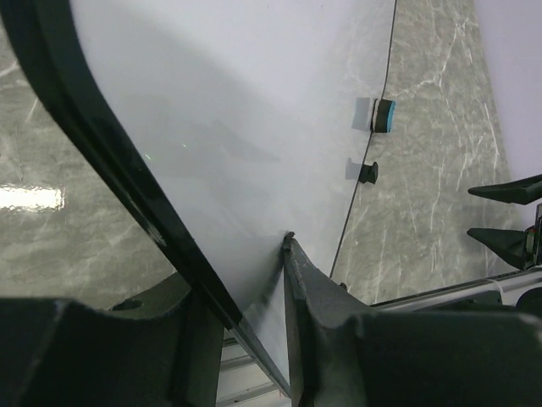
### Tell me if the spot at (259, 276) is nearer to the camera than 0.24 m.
Yes.

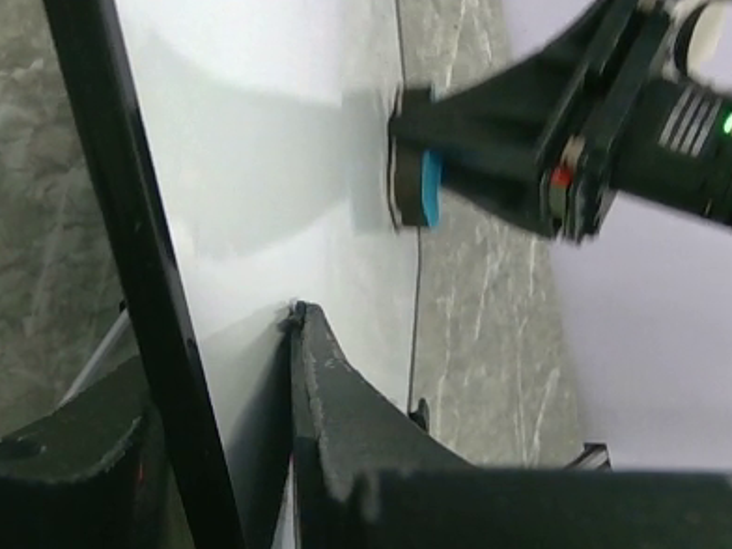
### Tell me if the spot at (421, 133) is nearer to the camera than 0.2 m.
No.

